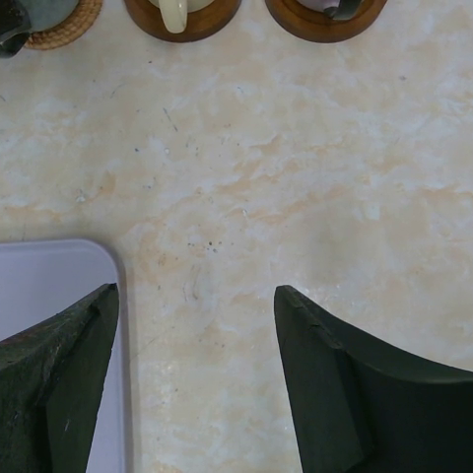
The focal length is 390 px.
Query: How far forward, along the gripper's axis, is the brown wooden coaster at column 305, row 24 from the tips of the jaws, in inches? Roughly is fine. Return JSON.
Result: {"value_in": 11}
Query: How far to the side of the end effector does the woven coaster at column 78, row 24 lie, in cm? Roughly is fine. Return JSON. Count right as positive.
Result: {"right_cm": -11}
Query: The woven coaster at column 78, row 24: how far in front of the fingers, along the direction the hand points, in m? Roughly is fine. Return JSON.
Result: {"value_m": 0.29}
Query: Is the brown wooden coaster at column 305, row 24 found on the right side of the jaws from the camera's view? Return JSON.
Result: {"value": true}
